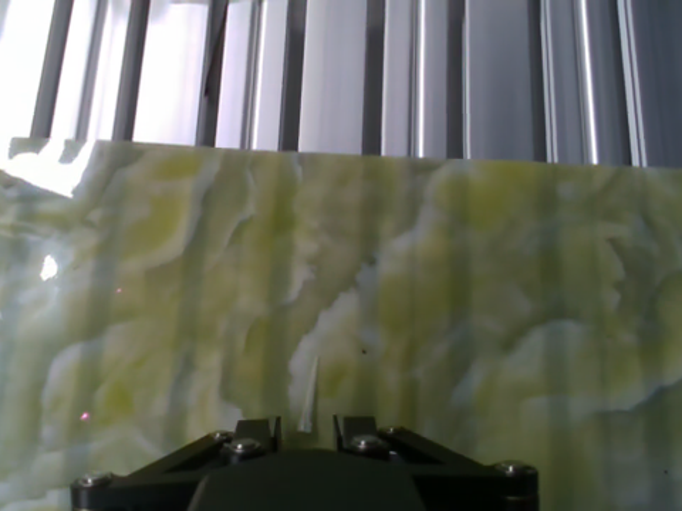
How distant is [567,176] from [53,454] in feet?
0.842

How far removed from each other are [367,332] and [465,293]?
0.047 meters

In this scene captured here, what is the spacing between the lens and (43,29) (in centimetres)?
32.2

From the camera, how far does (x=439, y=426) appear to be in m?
0.271

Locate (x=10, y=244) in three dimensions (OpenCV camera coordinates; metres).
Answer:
(-0.151, -0.005, 0.289)

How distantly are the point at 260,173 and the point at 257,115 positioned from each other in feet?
0.103

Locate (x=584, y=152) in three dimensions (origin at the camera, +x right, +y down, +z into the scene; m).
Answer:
(0.114, -0.048, 0.306)

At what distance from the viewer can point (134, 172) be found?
299 mm

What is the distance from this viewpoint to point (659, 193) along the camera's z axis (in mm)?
298

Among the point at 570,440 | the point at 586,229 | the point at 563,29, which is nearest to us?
the point at 570,440

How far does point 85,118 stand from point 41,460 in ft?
0.520

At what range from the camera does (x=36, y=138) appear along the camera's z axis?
11.94 inches

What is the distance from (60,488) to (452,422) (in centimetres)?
16.5

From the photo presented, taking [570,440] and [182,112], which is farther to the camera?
[182,112]

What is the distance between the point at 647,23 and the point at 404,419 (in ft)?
0.749

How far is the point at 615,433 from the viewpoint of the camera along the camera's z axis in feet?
0.888

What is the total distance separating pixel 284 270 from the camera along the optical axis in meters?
0.288

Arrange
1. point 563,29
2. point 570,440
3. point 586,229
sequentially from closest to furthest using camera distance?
point 570,440
point 586,229
point 563,29

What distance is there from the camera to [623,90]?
31.4 centimetres

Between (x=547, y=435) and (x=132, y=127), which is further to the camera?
(x=132, y=127)

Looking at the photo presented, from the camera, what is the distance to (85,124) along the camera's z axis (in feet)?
1.009

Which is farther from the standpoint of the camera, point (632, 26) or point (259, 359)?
point (632, 26)

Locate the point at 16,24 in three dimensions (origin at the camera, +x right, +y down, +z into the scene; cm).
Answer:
(-16.6, -11.8, 32.2)
